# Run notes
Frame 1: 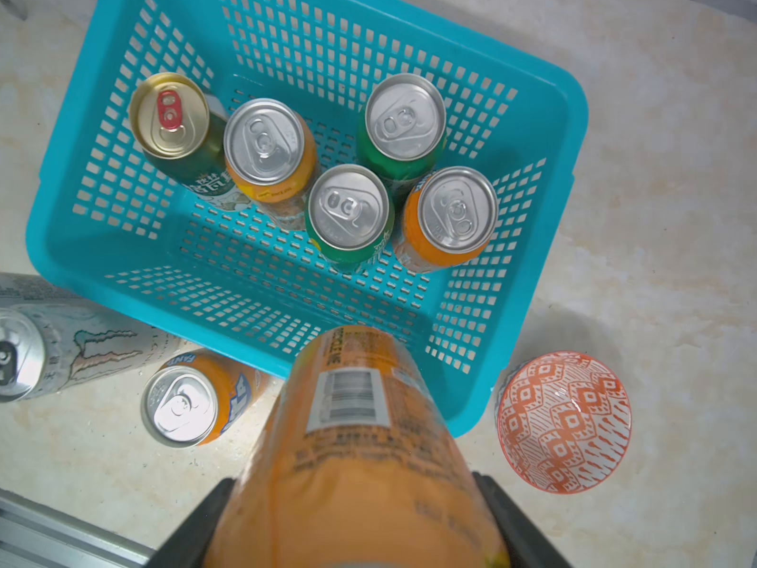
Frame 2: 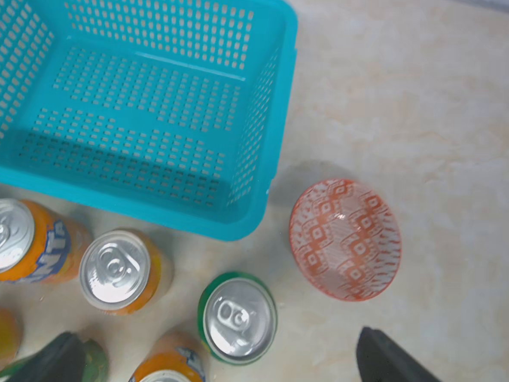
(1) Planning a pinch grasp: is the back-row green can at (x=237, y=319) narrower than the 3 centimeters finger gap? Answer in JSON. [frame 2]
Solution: {"answer": false}
